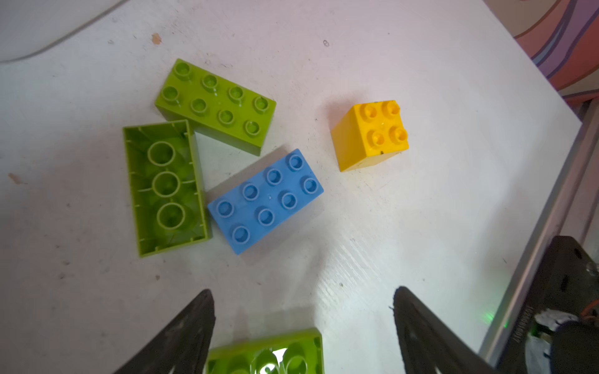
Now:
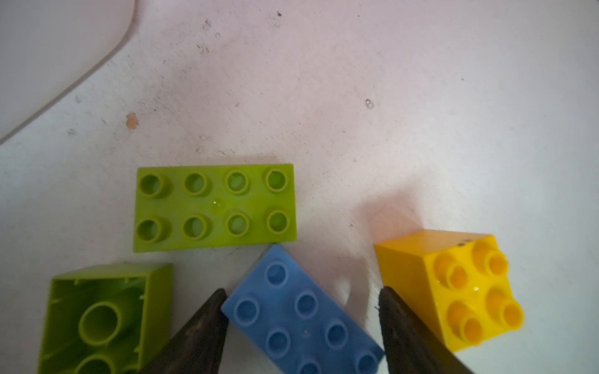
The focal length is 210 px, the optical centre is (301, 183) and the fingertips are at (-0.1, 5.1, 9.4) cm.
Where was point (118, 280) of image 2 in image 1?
[167, 125]
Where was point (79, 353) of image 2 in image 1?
[152, 171]
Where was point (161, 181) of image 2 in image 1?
[190, 69]
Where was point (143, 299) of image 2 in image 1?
[187, 134]
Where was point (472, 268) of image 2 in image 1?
[381, 113]
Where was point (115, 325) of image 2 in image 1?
[172, 154]
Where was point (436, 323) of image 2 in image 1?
[361, 142]
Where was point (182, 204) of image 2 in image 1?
[196, 89]
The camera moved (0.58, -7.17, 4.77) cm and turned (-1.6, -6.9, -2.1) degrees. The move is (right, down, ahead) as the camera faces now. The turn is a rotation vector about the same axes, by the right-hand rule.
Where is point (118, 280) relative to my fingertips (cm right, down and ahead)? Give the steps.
Match in image 1: (167, 125)
Lens distortion: small
Corrected for the turn = (167, 125) rotated by (1.6, 6.9, 2.1) degrees = (201, 118)
Parallax in y = 118 − 280 = -162 px
Pixels from centre = 118 − 183 = -65 px
Depth = (focal length × move down − pixels from centre × move ahead) ÷ parallax = (210 × (-7.17) − (-65) × 4.77) ÷ (-162) = (-1505.7 − (-310.05)) ÷ (-162) = -1195.65 ÷ (-162) = 7.4 cm
Right of the camera ≈ -6.5 cm
Down from the camera ≈ 3.2 cm
Offset = (right, down, depth) − fingertips = (-6.5, 3.2, 7.4) − (-0.1, 5.1, 9.4) = (-6.4, -1.9, -2.0) cm
Between the fingers? no
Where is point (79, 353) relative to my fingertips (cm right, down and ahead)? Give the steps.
Match in image 1: (152, 171)
Lens distortion: small
Corrected for the turn = (152, 171) rotated by (1.6, 6.9, 2.1) degrees = (187, 162)
Parallax in y = 162 − 353 = -191 px
Pixels from centre = 162 − 183 = -21 px
Depth = (focal length × move down − pixels from centre × move ahead) ÷ parallax = (210 × (-7.17) − (-21) × 4.77) ÷ (-191) = (-1505.7 − (-100.17)) ÷ (-191) = -1405.53 ÷ (-191) = 7.4 cm
Right of the camera ≈ -7.8 cm
Down from the camera ≈ 5.6 cm
Offset = (right, down, depth) − fingertips = (-7.8, 5.6, 7.4) − (-0.1, 5.1, 9.4) = (-7.7, 0.5, -2.0) cm
Between the fingers? no
